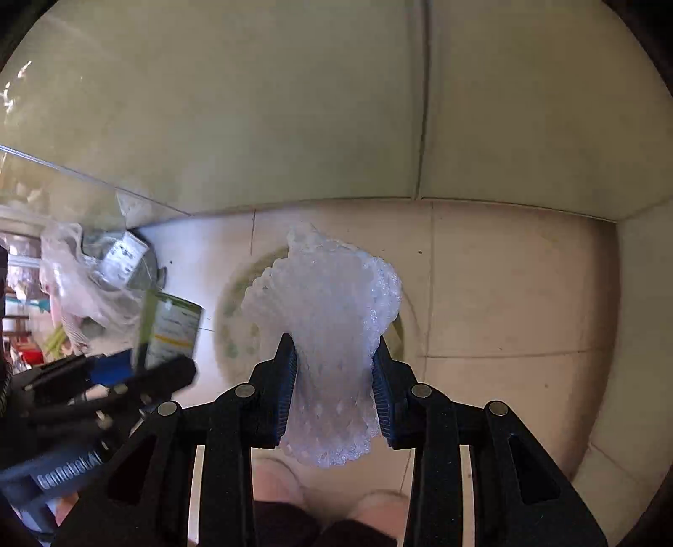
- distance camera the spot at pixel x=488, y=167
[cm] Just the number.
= 17.6
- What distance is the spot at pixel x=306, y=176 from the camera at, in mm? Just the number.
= 239
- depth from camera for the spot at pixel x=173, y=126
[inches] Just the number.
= 5.3
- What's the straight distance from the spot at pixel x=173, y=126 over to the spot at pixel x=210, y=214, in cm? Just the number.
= 25.7
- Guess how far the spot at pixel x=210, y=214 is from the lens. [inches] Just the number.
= 14.9
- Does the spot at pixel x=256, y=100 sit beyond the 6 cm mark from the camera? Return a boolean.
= true
